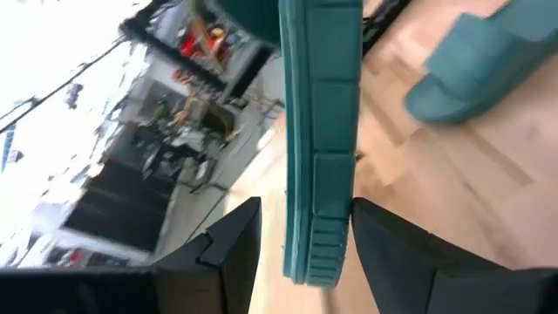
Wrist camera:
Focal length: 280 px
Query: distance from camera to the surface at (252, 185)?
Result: Estimated at 0.536 m.
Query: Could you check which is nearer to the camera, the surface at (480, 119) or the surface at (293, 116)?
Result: Going with the surface at (293, 116).
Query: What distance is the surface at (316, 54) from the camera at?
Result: Its depth is about 0.092 m.
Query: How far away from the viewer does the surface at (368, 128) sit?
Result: Maybe 0.501 m.
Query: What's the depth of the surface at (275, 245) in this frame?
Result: The camera is 0.373 m from the surface at (275, 245).
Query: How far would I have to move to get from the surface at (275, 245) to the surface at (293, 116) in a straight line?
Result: That's roughly 0.302 m.
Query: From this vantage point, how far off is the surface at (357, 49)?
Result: It's about 0.092 m away.
